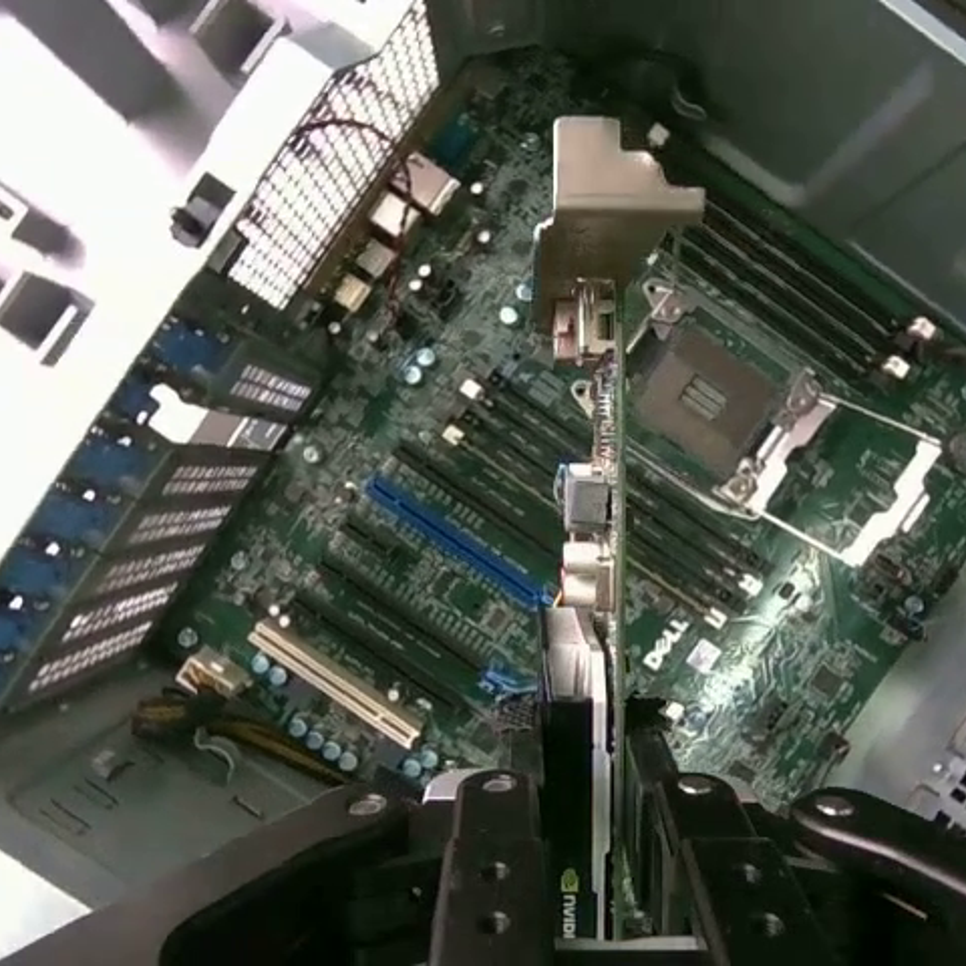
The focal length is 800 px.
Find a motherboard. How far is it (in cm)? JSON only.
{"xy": [379, 582], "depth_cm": 35.6}
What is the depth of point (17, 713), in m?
0.266
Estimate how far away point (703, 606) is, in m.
0.356
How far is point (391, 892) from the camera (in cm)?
9.5
